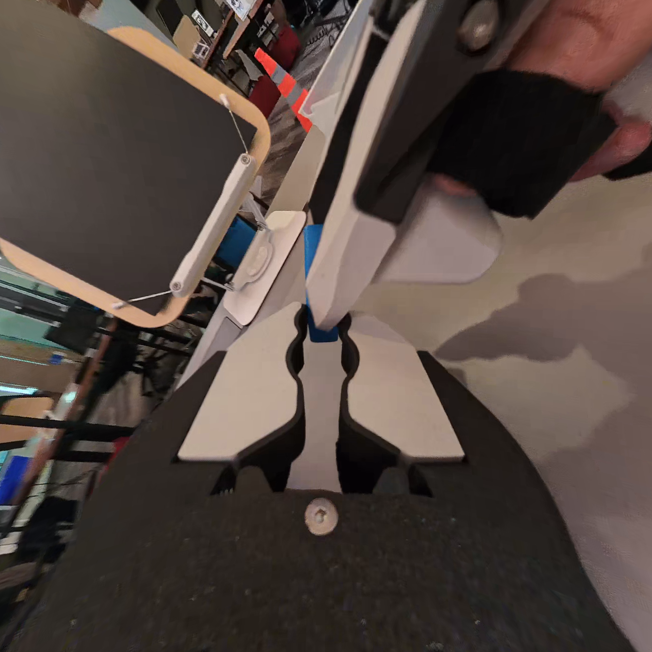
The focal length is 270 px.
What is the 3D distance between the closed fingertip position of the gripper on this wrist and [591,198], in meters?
0.205

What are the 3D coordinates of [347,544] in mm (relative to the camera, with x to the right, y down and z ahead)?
(4, 36, 45)

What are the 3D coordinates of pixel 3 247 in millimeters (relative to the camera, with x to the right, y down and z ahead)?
(-406, -99, 345)

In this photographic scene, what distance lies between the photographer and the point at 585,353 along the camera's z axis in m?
0.162

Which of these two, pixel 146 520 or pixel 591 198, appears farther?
pixel 591 198

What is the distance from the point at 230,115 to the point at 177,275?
0.722 ft

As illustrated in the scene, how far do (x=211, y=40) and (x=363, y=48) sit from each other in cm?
521.7

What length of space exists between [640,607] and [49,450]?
9.196ft

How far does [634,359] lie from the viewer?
0.484 feet

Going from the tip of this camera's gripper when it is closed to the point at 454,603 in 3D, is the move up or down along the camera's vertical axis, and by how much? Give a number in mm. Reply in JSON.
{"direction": "down", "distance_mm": 50}

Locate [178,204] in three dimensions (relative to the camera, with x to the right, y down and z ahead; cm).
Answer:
(-19.3, -15.9, 35.8)

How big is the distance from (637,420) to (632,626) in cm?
8.9

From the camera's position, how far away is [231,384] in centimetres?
8.1

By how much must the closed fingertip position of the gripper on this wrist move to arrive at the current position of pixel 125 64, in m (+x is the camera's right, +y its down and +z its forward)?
(-0.251, -0.318, 0.200)

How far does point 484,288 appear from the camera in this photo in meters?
0.216

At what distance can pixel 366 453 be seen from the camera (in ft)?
0.227

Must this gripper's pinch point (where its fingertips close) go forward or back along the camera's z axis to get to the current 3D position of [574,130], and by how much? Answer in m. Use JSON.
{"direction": "back", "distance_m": 0.086}

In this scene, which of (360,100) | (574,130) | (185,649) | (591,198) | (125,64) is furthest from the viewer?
(125,64)

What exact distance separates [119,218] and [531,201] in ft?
1.441

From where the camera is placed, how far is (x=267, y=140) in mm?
378

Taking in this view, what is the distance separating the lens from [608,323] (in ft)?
0.524

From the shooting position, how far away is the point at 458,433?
0.221ft

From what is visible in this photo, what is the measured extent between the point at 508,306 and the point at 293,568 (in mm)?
216

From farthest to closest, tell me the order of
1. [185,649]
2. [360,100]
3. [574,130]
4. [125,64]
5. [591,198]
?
[125,64]
[591,198]
[360,100]
[574,130]
[185,649]

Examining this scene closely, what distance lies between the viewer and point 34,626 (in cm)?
4.1

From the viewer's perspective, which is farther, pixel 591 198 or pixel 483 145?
pixel 591 198

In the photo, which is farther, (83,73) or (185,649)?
(83,73)
